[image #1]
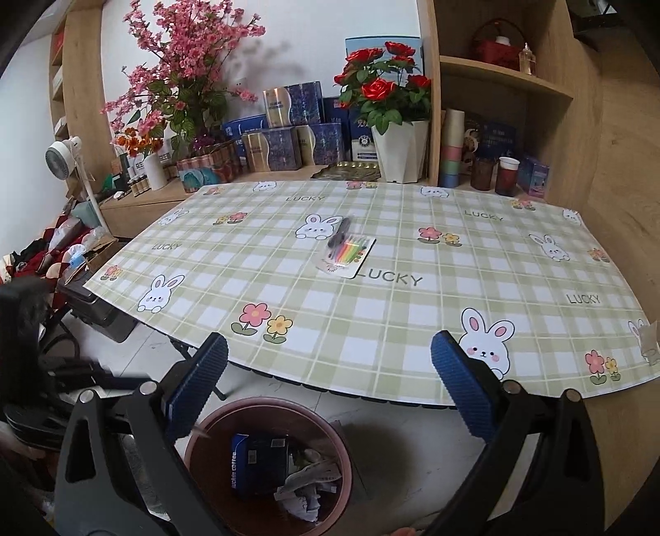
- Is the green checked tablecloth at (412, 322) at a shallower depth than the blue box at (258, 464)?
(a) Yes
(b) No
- a
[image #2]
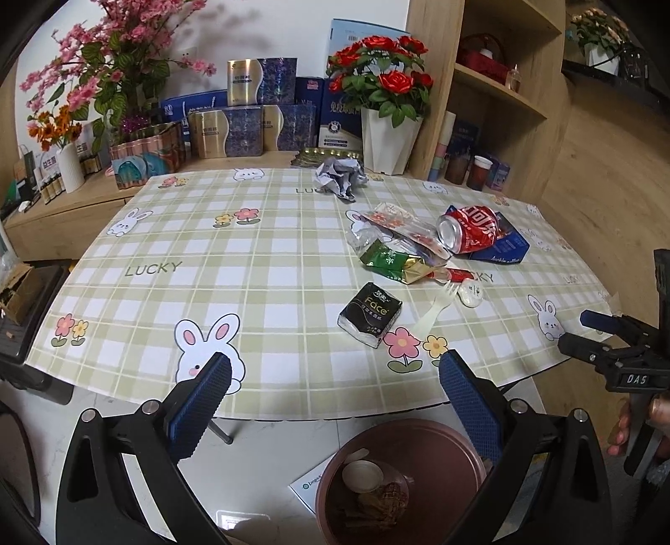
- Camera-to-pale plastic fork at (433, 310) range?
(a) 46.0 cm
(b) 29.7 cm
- b
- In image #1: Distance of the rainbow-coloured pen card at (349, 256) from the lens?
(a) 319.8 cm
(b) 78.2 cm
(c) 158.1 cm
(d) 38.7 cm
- d
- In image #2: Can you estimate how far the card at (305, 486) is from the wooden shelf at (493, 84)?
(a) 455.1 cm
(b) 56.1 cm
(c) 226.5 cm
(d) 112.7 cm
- d
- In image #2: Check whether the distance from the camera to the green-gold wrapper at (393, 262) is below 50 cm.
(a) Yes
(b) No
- a
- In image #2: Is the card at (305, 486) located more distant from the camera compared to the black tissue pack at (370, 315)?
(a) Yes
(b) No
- a
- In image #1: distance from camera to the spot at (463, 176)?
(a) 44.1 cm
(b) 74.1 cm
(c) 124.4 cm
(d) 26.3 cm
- b
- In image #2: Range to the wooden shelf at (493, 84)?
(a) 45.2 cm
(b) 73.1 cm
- a
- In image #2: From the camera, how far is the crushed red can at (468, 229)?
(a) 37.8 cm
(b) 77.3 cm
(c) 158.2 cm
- a
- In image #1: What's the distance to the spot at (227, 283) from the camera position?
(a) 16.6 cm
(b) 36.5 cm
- b
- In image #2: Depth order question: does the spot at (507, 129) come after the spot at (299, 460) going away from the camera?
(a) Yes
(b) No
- a
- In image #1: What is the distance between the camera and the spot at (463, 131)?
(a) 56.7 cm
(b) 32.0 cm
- a
